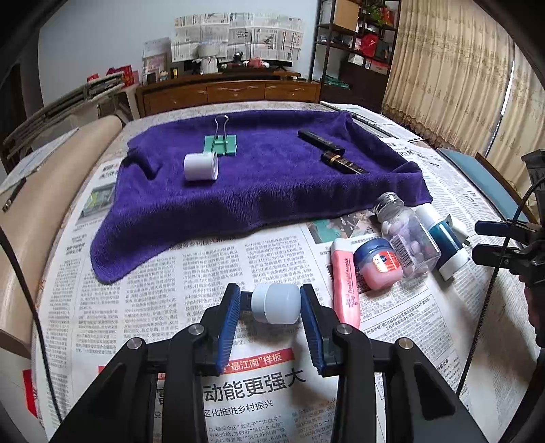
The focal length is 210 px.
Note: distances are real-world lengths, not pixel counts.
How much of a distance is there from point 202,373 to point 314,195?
0.491 feet

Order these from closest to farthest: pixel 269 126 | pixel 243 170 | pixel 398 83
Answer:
pixel 243 170 < pixel 269 126 < pixel 398 83

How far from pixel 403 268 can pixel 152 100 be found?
216.4 cm

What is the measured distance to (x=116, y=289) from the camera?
128 millimetres

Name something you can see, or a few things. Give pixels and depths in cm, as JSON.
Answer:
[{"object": "pill bottle", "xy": [409, 242], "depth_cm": 14.9}, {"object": "stick tube", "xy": [442, 242], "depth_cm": 14.5}, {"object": "jar", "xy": [377, 263], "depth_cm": 13.8}, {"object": "white cap", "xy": [276, 302], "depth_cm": 10.3}, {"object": "tape roll", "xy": [200, 166], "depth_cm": 19.2}, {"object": "newspaper", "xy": [143, 307], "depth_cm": 12.3}]

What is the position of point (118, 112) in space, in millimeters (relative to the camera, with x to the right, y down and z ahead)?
(-1383, -1141, 1287)

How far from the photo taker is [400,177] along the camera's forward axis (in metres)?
0.192

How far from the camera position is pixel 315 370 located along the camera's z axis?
0.106 m

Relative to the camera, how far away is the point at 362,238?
17.7 cm

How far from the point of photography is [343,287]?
13.3cm

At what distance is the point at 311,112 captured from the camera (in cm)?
31.5

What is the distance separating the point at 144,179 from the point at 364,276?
0.741ft

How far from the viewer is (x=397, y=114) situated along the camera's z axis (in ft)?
6.589

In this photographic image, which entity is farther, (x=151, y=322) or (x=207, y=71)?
(x=207, y=71)

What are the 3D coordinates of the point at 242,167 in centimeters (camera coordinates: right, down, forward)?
(-3.1, -7.9, 23.0)

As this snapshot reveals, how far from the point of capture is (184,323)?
0.393ft

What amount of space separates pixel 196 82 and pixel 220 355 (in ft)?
7.073

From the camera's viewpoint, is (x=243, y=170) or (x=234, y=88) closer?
(x=243, y=170)
